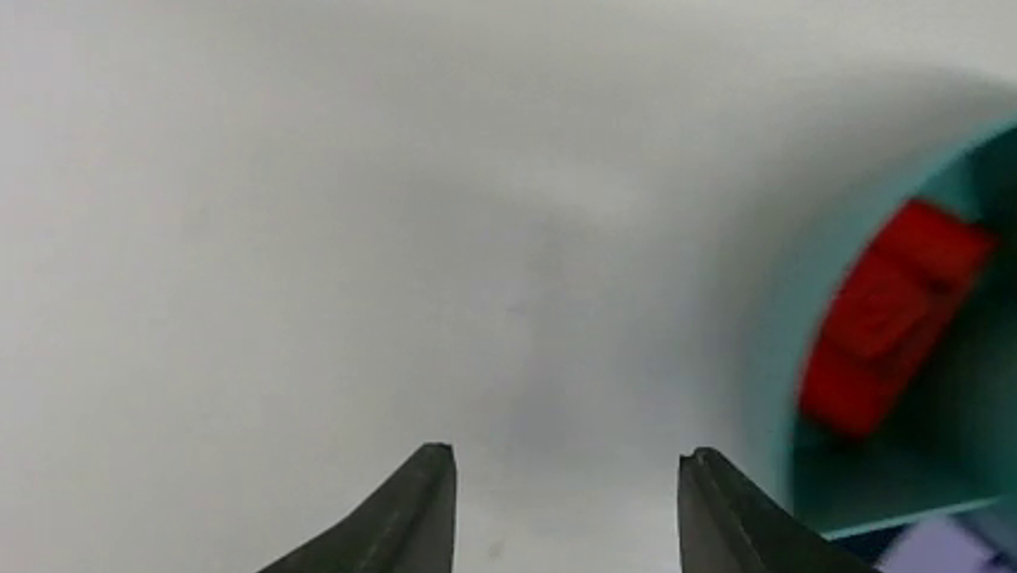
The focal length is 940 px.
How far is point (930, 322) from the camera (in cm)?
21.8
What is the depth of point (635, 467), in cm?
28.2
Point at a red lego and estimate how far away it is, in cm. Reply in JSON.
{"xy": [911, 281], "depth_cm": 21.8}
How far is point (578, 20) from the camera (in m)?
0.271
